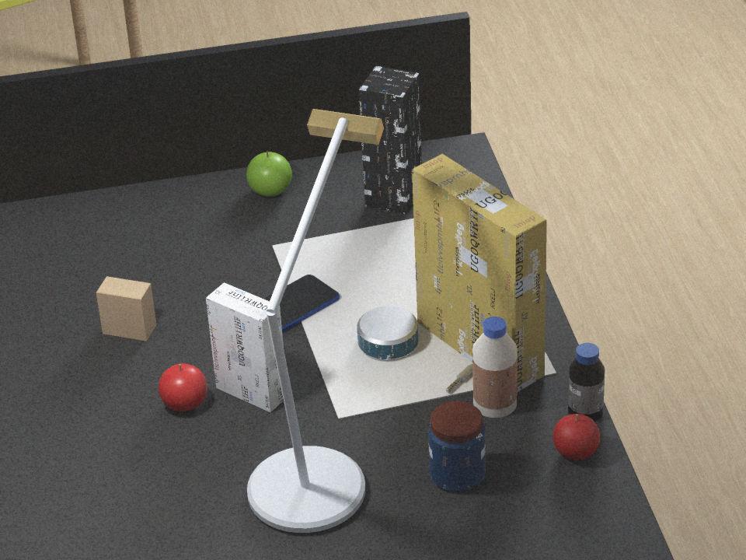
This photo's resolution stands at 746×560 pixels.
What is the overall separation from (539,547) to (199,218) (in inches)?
33.83

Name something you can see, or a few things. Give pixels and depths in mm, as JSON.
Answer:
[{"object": "bottle", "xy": [587, 383], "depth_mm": 2649}]

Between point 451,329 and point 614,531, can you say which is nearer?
point 614,531

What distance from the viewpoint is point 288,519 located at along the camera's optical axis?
2545 mm

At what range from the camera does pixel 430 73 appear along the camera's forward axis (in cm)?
332.7

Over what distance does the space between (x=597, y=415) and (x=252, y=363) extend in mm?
464

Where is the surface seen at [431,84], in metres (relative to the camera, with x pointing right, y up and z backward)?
(0.097, 0.323, -3.340)

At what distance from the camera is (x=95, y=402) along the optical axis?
9.072ft

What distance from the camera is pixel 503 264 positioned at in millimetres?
2627

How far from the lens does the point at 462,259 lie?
2.702m

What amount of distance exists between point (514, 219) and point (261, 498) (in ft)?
1.582

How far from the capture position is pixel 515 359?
266.7cm

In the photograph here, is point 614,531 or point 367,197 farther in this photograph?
point 367,197

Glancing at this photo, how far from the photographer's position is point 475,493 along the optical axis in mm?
2594

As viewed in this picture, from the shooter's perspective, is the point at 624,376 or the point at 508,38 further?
the point at 508,38

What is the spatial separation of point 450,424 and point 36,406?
596mm

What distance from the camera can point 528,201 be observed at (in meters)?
4.325

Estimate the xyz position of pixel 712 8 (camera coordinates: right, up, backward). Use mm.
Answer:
(825, 659, -4923)
